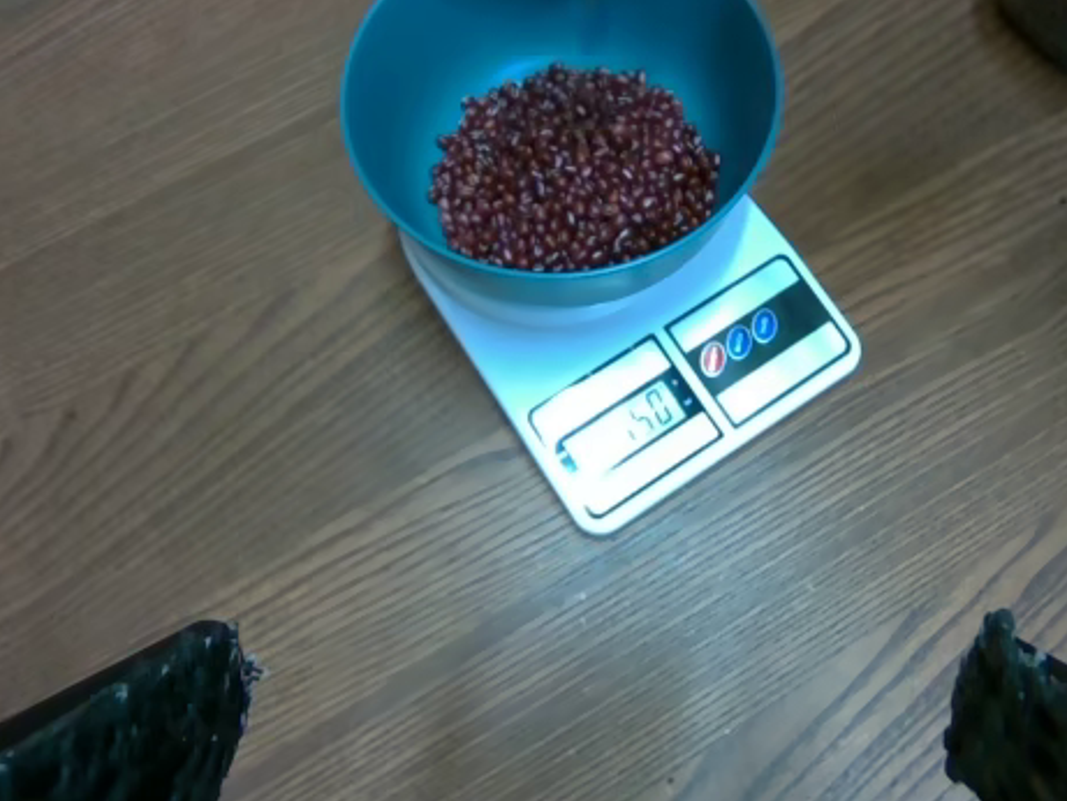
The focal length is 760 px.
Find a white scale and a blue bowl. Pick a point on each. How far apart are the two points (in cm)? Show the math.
White scale: pixel (642, 383), depth: about 33.3 cm
Blue bowl: pixel (457, 38), depth: about 32.6 cm
Difference across the image: about 17.0 cm
Depth difference = 33.3 - 32.6 = 0.7 cm
Total distance = sqrt(difference across the image^2 + depth difference^2) = sqrt(17.0^2 + 0.7^2) = 17.0 cm
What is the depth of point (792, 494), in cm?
33.6
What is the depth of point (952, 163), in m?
0.389
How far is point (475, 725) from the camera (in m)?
0.309
